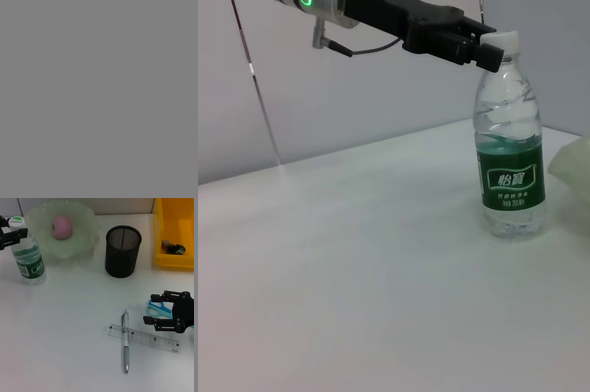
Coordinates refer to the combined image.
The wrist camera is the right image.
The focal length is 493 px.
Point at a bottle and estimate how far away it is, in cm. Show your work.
Location: (511, 163)
Edge pixels: (498, 32), (517, 234)
Size in pixels = sqrt((517 - 498)**2 + (234 - 32)**2) = 203 px
Physical size ~ 17.4 cm
Distance from the camera = focal length * physical size / size in pixels = 493 * 17.4 / 203 = 42.3 cm
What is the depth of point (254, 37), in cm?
76.0
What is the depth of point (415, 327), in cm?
35.5
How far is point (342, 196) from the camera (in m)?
0.64
